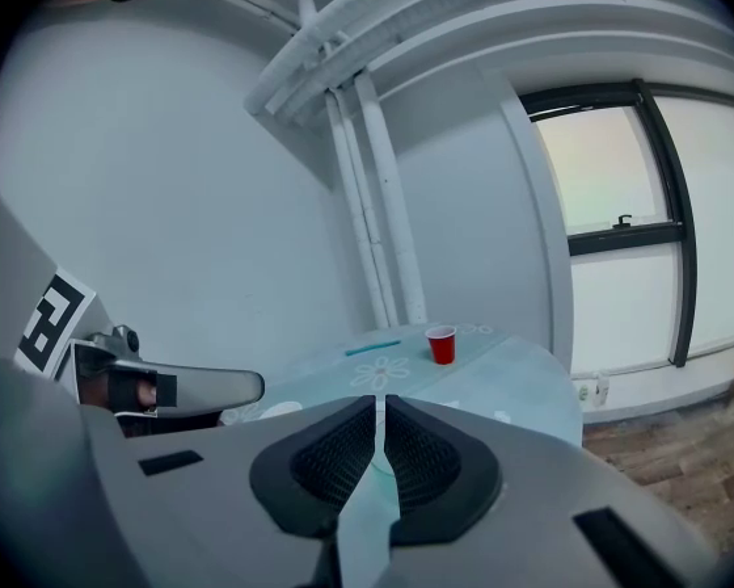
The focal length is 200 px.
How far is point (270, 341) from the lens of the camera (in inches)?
30.82

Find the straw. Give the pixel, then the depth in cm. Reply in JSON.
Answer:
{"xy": [372, 347], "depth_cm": 65.4}

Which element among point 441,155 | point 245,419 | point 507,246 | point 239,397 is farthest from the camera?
point 441,155

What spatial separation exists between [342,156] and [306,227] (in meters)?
0.399

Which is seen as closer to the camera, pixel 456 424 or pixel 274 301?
pixel 456 424

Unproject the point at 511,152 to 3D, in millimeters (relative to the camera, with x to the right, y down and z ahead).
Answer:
(592, -596, 605)

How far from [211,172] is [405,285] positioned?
3.053 ft

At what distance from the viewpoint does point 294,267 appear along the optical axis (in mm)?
926

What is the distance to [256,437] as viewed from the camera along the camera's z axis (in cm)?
6.0

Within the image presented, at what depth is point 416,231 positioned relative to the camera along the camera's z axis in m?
0.927

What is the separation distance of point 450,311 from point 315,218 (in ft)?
2.868

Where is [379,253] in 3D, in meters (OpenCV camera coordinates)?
(0.053, -0.174, 0.851)

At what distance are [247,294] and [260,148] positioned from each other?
0.728 meters

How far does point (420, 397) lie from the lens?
0.341 meters

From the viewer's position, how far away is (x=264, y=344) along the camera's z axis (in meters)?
0.759

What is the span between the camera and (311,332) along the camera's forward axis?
0.955 metres

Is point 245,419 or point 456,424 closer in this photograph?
point 456,424

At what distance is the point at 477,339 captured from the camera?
1.656ft

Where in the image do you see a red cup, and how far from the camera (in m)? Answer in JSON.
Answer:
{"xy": [441, 347], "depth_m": 0.426}
